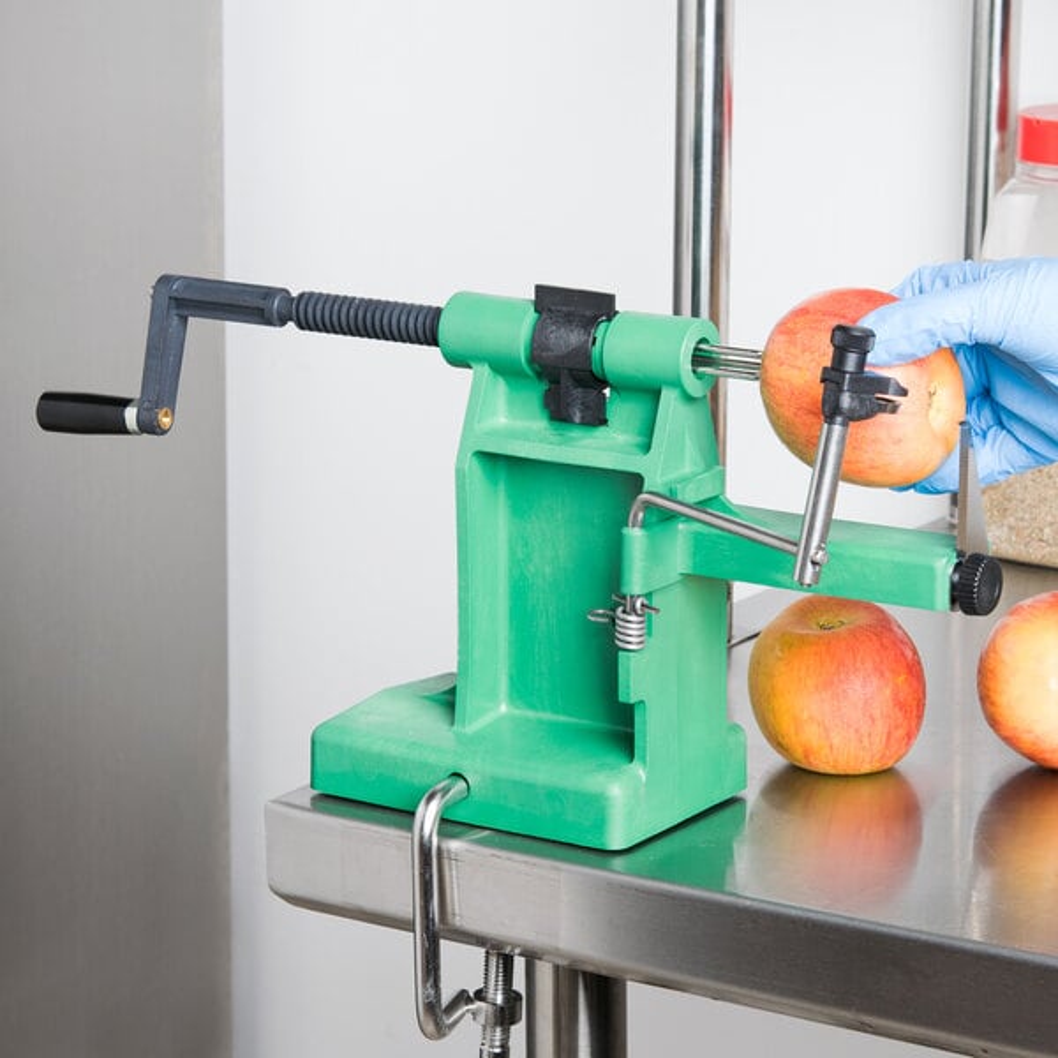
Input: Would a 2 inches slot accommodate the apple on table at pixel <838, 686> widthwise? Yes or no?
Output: No
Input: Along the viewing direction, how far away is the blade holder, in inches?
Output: About 42 inches
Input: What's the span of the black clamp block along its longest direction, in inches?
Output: About 2 inches
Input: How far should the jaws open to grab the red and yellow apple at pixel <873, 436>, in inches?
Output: About 3 inches
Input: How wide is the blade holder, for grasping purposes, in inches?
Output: About 1 inch
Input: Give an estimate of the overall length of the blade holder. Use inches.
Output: About 4 inches
